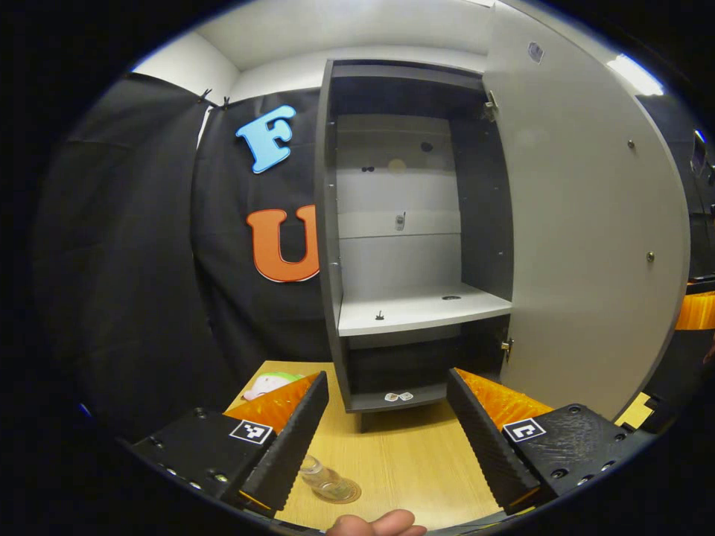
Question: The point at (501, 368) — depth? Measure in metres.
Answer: The depth is 0.38m.

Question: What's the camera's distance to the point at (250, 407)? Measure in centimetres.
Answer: 9cm.

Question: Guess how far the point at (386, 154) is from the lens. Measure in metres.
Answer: About 0.52m.

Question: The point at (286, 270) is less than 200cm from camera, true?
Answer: Yes

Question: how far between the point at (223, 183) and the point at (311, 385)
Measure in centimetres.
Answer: My estimate is 97cm.

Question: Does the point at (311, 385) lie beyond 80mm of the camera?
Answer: Yes

